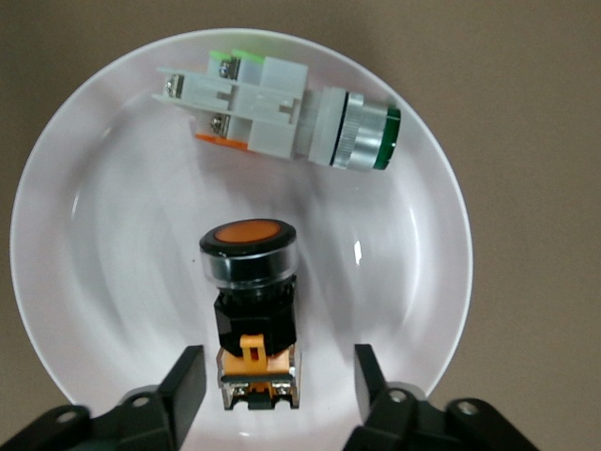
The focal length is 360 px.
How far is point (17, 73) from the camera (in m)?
0.154
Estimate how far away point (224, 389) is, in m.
0.133
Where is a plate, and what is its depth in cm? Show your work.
Position in the image: (122, 193)
Endpoints: (10, 239), (470, 239)
Size in pixels = 470 − 10 = 460 px
Real size ≈ 18.1 cm
Depth = focal length × real size ÷ size in pixels = 360 × 18.1 ÷ 460 = 14.2 cm
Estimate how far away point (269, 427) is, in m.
0.169
